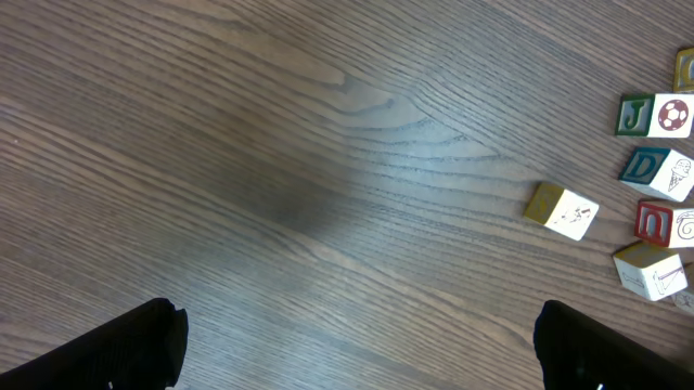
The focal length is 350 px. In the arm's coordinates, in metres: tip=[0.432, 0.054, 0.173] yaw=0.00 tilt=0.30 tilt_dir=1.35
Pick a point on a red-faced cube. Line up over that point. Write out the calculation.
Red-faced cube: at (664, 217)
Where the gripper would land: (331, 201)
Error right in the image: about 0.252 m
Error up in the image: about -0.007 m
Image right, in the arm's axes = (cos(yaw), sin(yaw)) = (cos(0.00), sin(0.00)) = (1.000, 0.000)
Image up, in the arm's axes = (-sin(yaw), cos(yaw)) = (0.000, 1.000)
Move = error right * image right + error up * image up = 0.252 * (1.000, 0.000) + (-0.007) * (0.000, 1.000) = (0.252, -0.007) m
Goal = tip + move = (0.432, 0.054) + (0.252, -0.007) = (0.684, 0.047) m
Distance to move = sqrt(0.252^2 + (-0.007)^2) = 0.252 m
Lined up to begin with (within 0.02 m)? 0.252 >= 0.02, so no
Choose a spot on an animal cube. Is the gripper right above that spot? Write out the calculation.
Animal cube: at (560, 209)
Where the gripper would land: (331, 201)
Error right in the image: about 0.162 m
Error up in the image: about 0.000 m
Image right, in the arm's axes = (cos(yaw), sin(yaw)) = (cos(0.00), sin(0.00)) = (1.000, 0.000)
Image up, in the arm's axes = (-sin(yaw), cos(yaw)) = (0.000, 1.000)
Move = error right * image right + error up * image up = 0.162 * (1.000, 0.000) + 0.000 * (0.000, 1.000) = (0.162, 0.000) m
Goal = tip + move = (0.432, 0.054) + (0.162, 0.000) = (0.594, 0.054) m
Distance to move = sqrt(0.162^2 + 0.000^2) = 0.162 m
Lined up (within 0.02 m)? 0.162 >= 0.02, so no
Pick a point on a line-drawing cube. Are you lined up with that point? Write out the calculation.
Line-drawing cube: at (656, 172)
Where the gripper would land: (331, 201)
Error right in the image: about 0.233 m
Error up in the image: about 0.027 m
Image right, in the arm's axes = (cos(yaw), sin(yaw)) = (cos(0.00), sin(0.00)) = (1.000, 0.000)
Image up, in the arm's axes = (-sin(yaw), cos(yaw)) = (0.000, 1.000)
Move = error right * image right + error up * image up = 0.233 * (1.000, 0.000) + 0.027 * (0.000, 1.000) = (0.233, 0.027) m
Goal = tip + move = (0.432, 0.054) + (0.233, 0.027) = (0.665, 0.081) m
Distance to move = sqrt(0.233^2 + 0.027^2) = 0.235 m
Lined up (within 0.02 m)? 0.235 >= 0.02, so no
